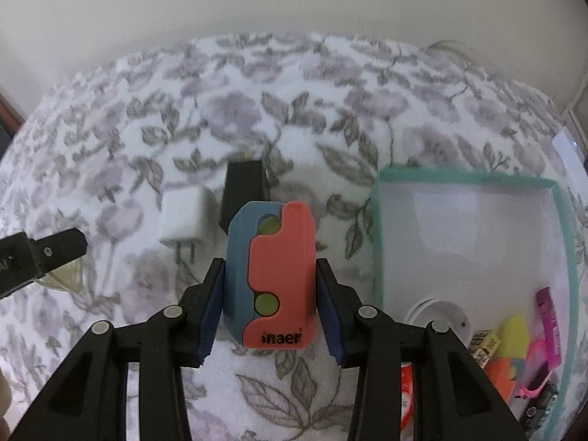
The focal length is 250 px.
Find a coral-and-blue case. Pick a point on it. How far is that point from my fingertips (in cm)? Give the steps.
Where the fingertips would meet: pixel (269, 267), depth ≈ 12.9 cm
Coral-and-blue case: pixel (272, 274), depth ≈ 10.0 cm
Ahead = object depth − fingertip depth = 10.0 − 12.9 = -2.9 cm
Right of the fingertips ≈ 0.1 cm
Down from the fingertips ≈ -0.5 cm
Distance = √(ahead² + right² + down²) = √((-2.9)² + 0.1² + (-0.5)²) = 2.9 cm
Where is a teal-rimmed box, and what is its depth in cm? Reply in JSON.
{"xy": [466, 179], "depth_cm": 15.0}
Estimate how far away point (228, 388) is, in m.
0.135
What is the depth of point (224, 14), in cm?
32.6
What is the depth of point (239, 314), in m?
0.094
